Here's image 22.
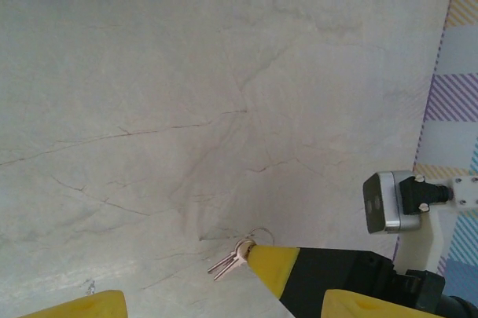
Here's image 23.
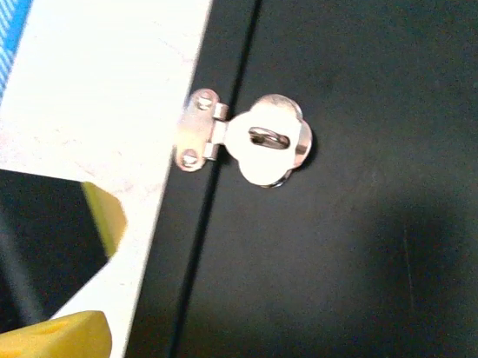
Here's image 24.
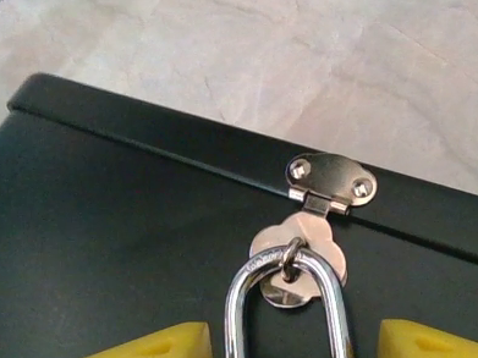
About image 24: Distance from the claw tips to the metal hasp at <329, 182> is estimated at 0.041 m.
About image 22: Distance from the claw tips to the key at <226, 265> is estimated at 0.153 m.
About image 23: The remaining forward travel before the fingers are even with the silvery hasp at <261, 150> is 0.014 m.
